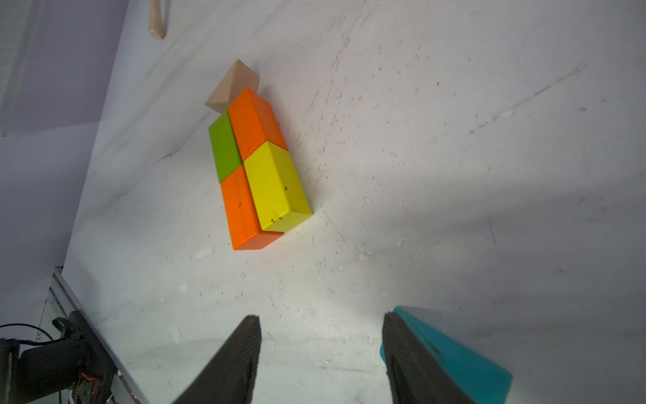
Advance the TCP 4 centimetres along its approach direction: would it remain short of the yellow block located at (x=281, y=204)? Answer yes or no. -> yes
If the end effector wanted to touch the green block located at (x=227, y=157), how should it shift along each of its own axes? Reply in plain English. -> It's 8.3 centimetres to the left, 2.7 centimetres up and 13.1 centimetres forward.
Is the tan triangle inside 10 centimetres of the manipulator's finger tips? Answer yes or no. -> no
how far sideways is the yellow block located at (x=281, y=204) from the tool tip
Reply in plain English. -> Around 2.8 centimetres to the left.
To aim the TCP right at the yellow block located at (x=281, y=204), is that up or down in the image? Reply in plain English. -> I'd say up.
